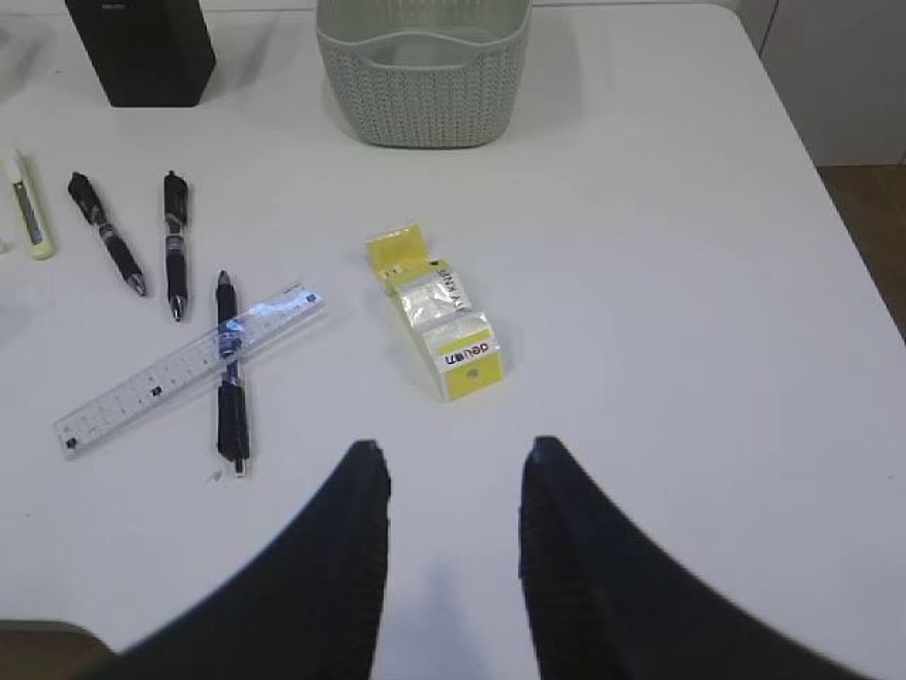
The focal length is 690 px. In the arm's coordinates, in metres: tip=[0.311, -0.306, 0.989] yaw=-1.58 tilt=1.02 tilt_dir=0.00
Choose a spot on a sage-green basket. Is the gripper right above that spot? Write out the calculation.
Sage-green basket: pixel (422, 71)
Spot straight below the gripper: (450, 656)
Gap right in the image ~ -0.013 m
Gap up in the image ~ 0.353 m
Image right, in the arm's axes = (cos(yaw), sin(yaw)) = (cos(-1.58), sin(-1.58)) = (-0.009, -1.000)
Image up, in the arm's axes = (-sin(yaw), cos(yaw)) = (1.000, -0.009)
Move = gap right * image right + gap up * image up = -0.013 * (-0.009, -1.000) + 0.353 * (1.000, -0.009) = (0.353, 0.010) m
Goal = tip + move = (0.311, -0.306) + (0.353, 0.010) = (0.664, -0.296) m
Length of the move = sqrt(0.353**2 + 0.010**2) = 0.353 m
Lined up (within 0.02 m)? 0.353 >= 0.02, so no
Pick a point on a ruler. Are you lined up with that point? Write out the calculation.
Ruler: pixel (244, 333)
Spot straight below the gripper: (450, 656)
Gap right in the image ~ -0.120 m
Gap up in the image ~ 0.175 m
Image right, in the arm's axes = (cos(yaw), sin(yaw)) = (cos(-1.58), sin(-1.58)) = (-0.009, -1.000)
Image up, in the arm's axes = (-sin(yaw), cos(yaw)) = (1.000, -0.009)
Move = gap right * image right + gap up * image up = -0.120 * (-0.009, -1.000) + 0.175 * (1.000, -0.009) = (0.176, 0.118) m
Goal = tip + move = (0.311, -0.306) + (0.176, 0.118) = (0.487, -0.188) m
Length of the move = sqrt(0.176**2 + 0.118**2) = 0.212 m
Lined up (within 0.02 m)? 0.212 >= 0.02, so no
